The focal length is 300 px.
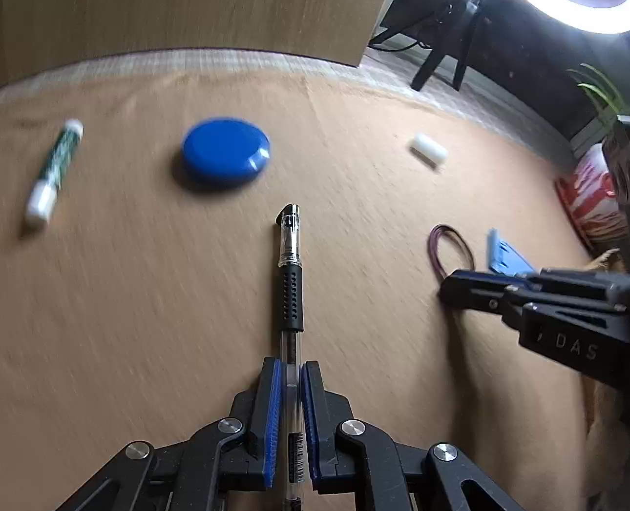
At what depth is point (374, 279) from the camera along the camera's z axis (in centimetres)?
16.1

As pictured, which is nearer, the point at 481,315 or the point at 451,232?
the point at 481,315

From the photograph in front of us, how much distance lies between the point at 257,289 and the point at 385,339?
69 millimetres

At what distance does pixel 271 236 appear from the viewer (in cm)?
15.1

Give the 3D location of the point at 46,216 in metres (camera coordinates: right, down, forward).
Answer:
(-0.134, -0.025, 0.105)

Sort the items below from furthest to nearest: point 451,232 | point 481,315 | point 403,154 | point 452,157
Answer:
point 452,157 → point 403,154 → point 451,232 → point 481,315

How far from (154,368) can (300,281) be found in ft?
0.248

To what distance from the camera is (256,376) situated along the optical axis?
11.8 centimetres

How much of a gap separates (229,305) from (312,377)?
5.1 centimetres

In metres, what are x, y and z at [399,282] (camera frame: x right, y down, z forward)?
(0.048, 0.015, 0.166)

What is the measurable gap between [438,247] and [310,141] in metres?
0.112

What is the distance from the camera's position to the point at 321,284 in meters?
0.148

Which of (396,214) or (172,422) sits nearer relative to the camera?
(172,422)

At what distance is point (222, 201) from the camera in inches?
5.94

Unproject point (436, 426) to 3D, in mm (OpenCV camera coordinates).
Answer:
(69, 90, 134)

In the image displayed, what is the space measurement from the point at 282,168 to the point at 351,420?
143 millimetres

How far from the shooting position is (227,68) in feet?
0.709

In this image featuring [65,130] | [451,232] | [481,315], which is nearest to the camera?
[65,130]

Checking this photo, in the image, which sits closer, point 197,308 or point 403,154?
point 197,308

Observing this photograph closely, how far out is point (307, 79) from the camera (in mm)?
235

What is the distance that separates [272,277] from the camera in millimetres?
141

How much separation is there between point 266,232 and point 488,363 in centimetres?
16.2

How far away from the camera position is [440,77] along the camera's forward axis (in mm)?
393
